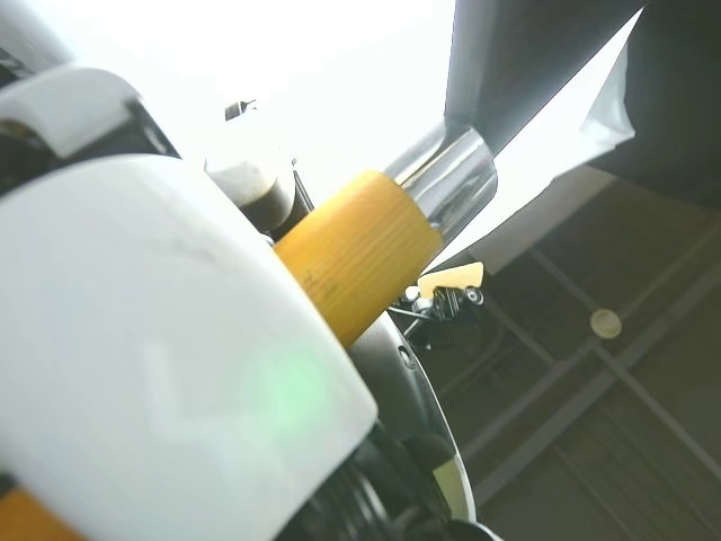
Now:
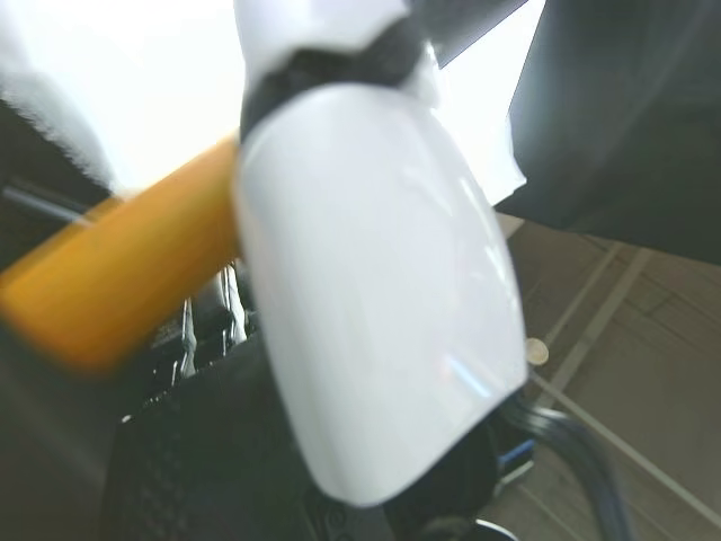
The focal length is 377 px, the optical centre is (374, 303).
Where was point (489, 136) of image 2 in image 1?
[594, 77]
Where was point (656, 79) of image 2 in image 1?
out of view
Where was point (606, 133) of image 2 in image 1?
out of view
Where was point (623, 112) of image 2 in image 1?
out of view
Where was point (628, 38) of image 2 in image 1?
out of view
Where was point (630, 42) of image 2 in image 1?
out of view
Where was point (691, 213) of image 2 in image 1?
out of view
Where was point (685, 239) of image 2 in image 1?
out of view
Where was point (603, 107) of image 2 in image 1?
out of view
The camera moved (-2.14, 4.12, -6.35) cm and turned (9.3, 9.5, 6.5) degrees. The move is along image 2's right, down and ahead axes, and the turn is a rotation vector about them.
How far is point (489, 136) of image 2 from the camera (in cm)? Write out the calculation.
Same point in image 1: (594, 77)
Lens distortion: too large to triangulate
Depth by eye ≈ 65.4 cm
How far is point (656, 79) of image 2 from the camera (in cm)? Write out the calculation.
Same point in image 1: out of view, so can't triangulate
Depth by eye ≈ 73.1 cm
